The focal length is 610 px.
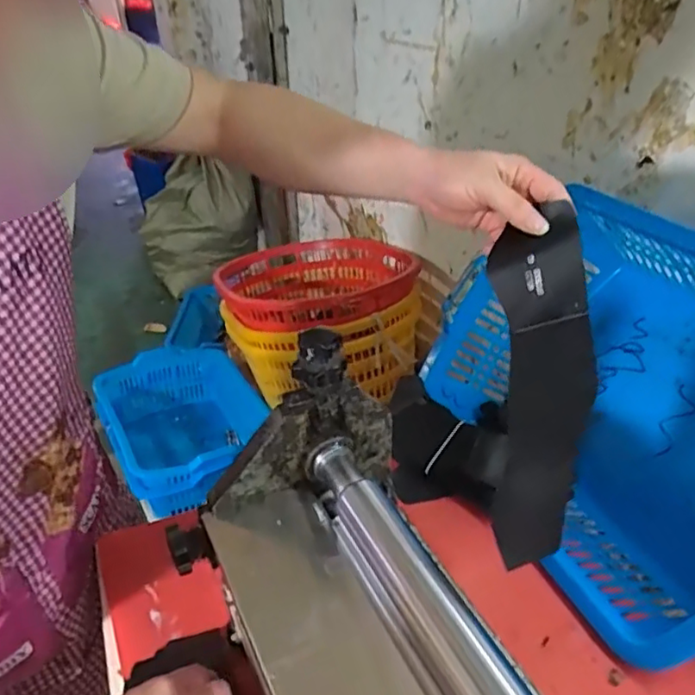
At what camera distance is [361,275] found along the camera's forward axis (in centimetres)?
179.0

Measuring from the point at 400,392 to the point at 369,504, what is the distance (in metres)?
0.47

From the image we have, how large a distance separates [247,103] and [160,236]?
2.38m

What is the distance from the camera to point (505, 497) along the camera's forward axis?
0.57 meters

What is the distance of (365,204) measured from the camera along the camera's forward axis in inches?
67.36

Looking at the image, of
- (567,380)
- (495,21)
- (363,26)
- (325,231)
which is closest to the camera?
(567,380)

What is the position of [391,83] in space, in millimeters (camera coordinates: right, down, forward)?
(101, -599, 1388)

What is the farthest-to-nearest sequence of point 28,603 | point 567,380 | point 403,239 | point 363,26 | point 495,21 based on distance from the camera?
point 403,239 > point 363,26 > point 495,21 > point 28,603 > point 567,380

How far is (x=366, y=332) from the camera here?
134.1 centimetres

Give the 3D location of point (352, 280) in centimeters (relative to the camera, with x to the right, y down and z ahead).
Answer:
(1.4, -19.6, 179.7)

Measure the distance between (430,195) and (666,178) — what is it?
471 mm

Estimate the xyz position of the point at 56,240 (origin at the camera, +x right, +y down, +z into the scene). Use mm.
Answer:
(-252, -93, 531)

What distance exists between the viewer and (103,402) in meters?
1.66

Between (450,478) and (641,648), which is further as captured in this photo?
(450,478)

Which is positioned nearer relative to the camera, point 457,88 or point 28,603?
point 28,603

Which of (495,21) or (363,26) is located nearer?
(495,21)

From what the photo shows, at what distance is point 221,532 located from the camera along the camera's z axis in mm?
533

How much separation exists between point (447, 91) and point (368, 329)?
1.689 feet

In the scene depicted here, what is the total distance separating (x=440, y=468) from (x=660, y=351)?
0.35 m

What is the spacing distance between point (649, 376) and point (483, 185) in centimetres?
49.0

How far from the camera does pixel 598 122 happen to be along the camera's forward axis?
90.3cm

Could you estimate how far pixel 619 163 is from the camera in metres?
0.88

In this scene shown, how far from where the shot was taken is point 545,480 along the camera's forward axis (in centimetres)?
56.7
